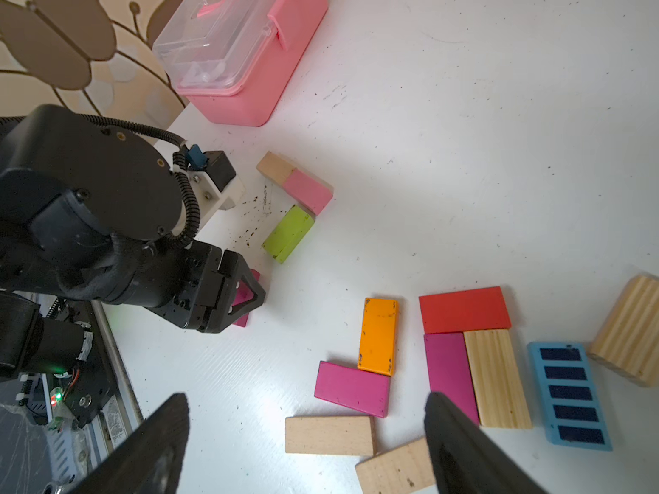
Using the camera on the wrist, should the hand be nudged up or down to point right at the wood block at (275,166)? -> up
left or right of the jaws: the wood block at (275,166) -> left
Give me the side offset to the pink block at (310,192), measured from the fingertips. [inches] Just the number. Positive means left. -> -0.4
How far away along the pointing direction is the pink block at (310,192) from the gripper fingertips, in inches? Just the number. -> 10.3
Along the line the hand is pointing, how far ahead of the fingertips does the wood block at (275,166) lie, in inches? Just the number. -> 12.5
